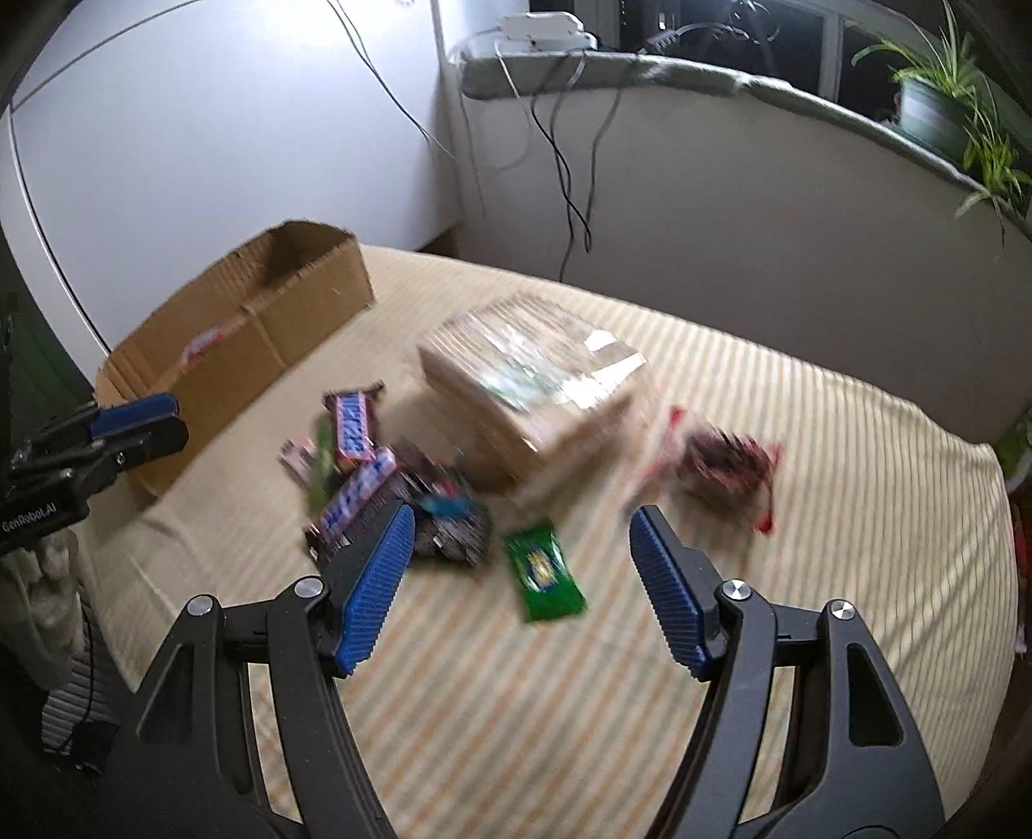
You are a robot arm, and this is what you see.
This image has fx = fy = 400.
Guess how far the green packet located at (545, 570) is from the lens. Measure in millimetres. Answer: 170 millimetres.
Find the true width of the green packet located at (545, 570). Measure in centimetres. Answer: 2.3 centimetres.
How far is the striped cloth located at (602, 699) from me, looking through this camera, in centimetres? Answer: 13.2 centimetres.
